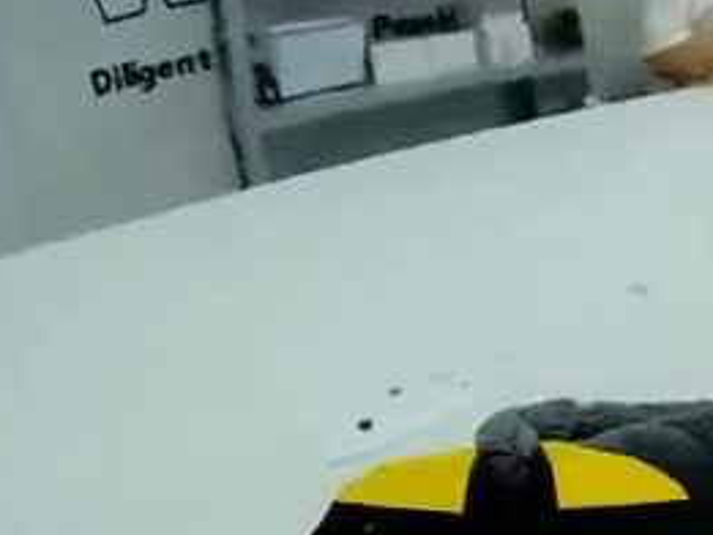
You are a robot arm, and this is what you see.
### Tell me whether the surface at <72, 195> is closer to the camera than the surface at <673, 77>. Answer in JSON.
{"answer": false}

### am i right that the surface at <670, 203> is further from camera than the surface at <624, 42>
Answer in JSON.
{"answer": false}

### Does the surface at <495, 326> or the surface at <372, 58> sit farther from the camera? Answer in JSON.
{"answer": "surface at <372, 58>"}

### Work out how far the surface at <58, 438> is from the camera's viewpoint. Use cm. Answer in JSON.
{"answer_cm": 36}

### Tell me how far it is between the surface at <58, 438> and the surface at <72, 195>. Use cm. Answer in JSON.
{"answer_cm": 212}

